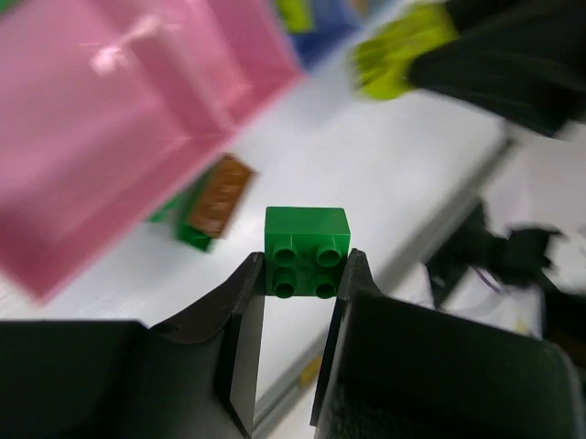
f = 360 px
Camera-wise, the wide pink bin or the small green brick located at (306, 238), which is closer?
That's the small green brick.
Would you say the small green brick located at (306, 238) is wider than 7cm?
nope
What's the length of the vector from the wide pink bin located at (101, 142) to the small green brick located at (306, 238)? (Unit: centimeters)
About 19.6cm.
